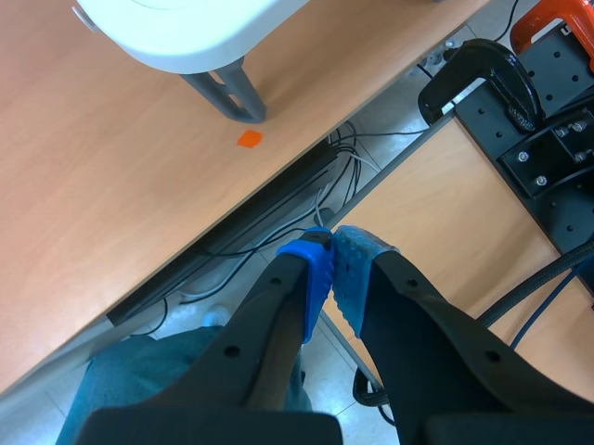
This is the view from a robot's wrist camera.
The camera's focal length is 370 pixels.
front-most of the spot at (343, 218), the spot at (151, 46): The spot at (151, 46)
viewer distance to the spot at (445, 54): 1030 millimeters
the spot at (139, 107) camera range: 424 millimeters
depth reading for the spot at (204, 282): 1139 millimeters
